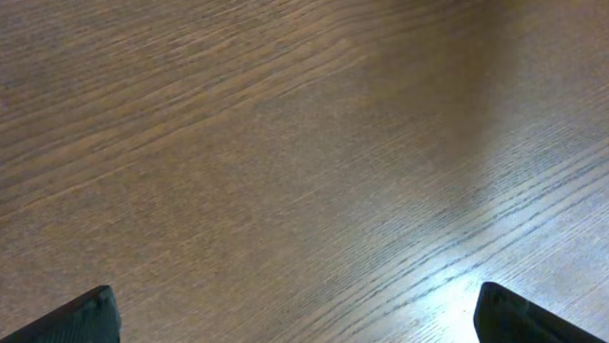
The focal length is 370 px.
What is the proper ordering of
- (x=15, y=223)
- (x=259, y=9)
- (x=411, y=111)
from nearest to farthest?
(x=15, y=223) < (x=259, y=9) < (x=411, y=111)

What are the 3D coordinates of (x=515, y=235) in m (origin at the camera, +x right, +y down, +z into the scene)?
(0.156, 0.047, 0.274)

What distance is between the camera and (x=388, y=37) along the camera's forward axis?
0.819 feet

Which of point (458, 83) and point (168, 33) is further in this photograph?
point (458, 83)

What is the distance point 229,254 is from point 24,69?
147 mm

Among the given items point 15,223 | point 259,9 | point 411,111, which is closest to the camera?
point 15,223

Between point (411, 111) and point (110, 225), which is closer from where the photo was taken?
point (110, 225)

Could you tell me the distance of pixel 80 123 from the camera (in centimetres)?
19.8

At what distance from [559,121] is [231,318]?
0.280 meters

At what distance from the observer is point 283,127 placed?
0.749 ft

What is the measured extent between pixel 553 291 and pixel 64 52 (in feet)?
1.198

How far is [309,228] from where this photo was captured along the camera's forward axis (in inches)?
9.12

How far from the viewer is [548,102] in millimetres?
286

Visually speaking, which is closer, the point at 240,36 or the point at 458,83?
the point at 240,36

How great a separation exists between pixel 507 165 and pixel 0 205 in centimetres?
31.8

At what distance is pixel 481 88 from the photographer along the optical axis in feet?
0.882

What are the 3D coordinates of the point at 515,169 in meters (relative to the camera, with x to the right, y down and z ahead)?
(0.156, -0.002, 0.275)

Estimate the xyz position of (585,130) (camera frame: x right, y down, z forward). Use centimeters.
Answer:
(22.3, -3.3, 29.5)

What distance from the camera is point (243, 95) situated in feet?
0.729

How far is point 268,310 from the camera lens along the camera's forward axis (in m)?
0.223

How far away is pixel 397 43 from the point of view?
9.89 inches

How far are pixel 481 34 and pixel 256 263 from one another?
0.737 feet

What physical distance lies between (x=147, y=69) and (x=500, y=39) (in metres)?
0.246
